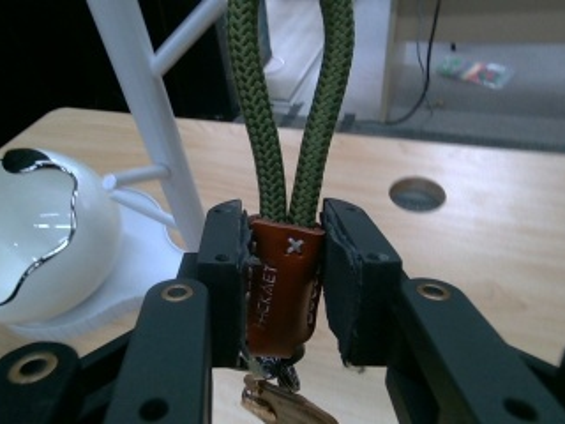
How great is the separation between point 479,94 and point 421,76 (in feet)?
0.809

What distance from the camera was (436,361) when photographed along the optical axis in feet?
0.191

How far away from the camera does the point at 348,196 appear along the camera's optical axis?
372 mm

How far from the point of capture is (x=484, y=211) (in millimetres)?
345

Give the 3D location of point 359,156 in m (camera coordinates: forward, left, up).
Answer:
(0.416, -0.081, 0.059)

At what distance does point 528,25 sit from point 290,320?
1.372 metres

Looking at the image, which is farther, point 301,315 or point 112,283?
point 112,283

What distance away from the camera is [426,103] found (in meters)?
1.594

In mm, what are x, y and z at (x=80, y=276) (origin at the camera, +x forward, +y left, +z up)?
(256, 141, -45)

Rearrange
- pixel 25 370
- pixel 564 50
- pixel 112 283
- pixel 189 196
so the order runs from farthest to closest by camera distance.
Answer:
pixel 564 50 → pixel 112 283 → pixel 189 196 → pixel 25 370

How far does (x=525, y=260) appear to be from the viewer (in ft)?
1.004

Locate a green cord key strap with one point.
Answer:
(283,292)

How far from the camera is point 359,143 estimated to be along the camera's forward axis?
1.413 ft

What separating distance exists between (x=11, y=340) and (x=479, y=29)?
1.353 metres

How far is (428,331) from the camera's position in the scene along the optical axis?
62mm

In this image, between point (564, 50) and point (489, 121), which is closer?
point (489, 121)

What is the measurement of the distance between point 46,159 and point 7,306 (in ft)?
0.338

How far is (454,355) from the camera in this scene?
0.188ft
